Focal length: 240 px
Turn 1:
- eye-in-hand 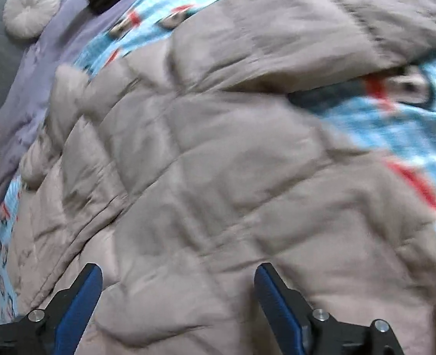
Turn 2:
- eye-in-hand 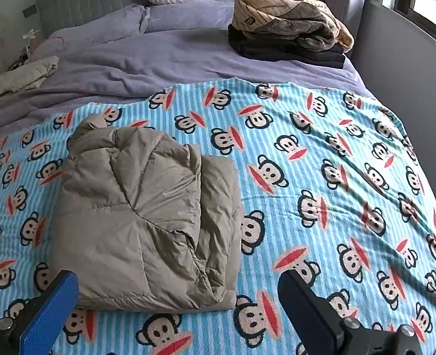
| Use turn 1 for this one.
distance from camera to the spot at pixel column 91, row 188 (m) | 0.23 |
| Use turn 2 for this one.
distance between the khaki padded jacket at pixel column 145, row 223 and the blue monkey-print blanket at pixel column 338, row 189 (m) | 0.40 |
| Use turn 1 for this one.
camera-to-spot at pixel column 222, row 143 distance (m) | 0.16 |
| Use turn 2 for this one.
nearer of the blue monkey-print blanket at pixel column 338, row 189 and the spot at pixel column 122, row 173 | spot at pixel column 122, row 173 |
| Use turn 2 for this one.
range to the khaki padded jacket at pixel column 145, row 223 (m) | 0.30 |
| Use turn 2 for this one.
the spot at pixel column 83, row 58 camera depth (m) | 0.85 |
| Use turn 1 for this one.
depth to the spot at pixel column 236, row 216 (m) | 0.14 |
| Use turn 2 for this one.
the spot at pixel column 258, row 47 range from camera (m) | 0.77 |
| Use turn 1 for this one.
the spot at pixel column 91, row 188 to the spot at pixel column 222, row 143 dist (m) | 0.16 |
